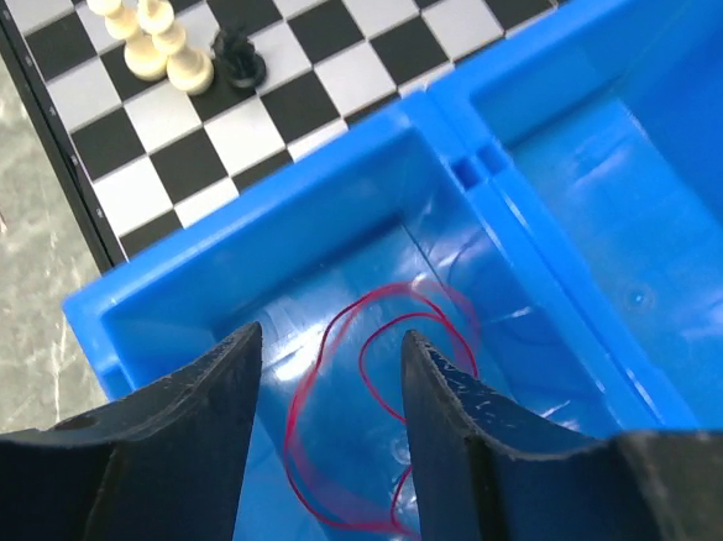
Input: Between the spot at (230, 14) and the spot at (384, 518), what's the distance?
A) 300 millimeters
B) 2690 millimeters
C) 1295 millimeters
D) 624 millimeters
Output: A
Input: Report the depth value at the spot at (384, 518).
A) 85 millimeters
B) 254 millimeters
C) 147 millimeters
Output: B
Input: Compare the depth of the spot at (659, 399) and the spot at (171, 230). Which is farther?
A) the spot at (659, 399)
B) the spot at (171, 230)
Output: B
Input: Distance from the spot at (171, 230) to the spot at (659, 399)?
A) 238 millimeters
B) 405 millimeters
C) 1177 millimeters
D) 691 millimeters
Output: A
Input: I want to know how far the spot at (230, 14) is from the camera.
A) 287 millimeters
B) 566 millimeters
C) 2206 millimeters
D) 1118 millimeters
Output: A
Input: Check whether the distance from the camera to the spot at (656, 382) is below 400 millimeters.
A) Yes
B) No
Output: A
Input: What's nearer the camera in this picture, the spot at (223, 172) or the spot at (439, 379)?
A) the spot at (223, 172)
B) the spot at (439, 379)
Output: B
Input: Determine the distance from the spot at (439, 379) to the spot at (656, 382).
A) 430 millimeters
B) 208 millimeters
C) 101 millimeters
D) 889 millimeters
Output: C
